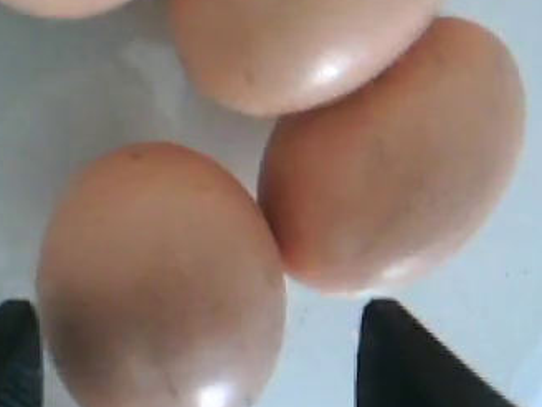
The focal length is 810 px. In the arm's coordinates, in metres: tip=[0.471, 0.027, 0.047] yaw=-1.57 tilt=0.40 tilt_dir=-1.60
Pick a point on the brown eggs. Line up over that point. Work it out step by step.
Brown eggs: at (164, 288)
Spot straight below the gripper: (198, 341)
Error right in the picture ≈ -0.004 m
Error up in the picture ≈ 0.007 m
Picture right, in the arm's axes = (cos(yaw), sin(yaw)) = (cos(-1.57), sin(-1.57)) = (0.001, -1.000)
Picture up, in the arm's axes = (-sin(yaw), cos(yaw)) = (1.000, 0.001)
Move = error right · picture right + error up · picture up = -0.004 · (0.001, -1.000) + 0.007 · (1.000, 0.001) = (0.007, 0.004) m
New position = tip + move = (0.471, 0.027) + (0.007, 0.004) = (0.478, 0.031) m
Distance to move = √(0.007² + 0.004²) = 0.008 m
Lined up to begin with (within 0.02 m)? 0.008 < 0.02, so yes
